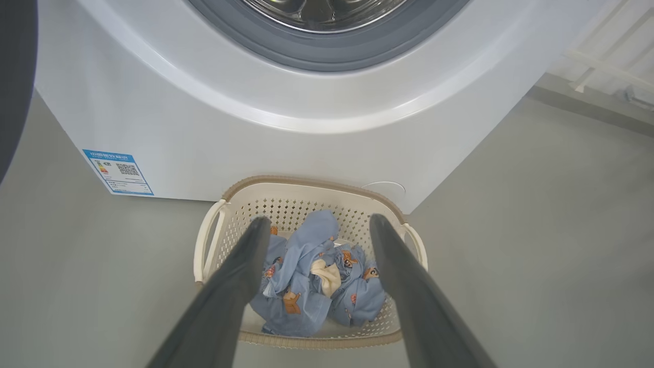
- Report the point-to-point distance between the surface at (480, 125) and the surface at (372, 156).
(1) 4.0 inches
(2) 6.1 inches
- 2
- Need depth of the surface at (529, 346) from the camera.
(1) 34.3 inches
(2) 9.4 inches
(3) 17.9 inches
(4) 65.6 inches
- 3
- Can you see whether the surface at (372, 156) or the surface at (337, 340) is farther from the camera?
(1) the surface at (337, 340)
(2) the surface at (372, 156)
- 2
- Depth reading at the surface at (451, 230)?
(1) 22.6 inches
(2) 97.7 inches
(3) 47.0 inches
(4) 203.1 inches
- 1
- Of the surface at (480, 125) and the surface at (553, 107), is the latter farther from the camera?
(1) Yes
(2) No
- 1
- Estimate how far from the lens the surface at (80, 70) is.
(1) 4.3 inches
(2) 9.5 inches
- 2
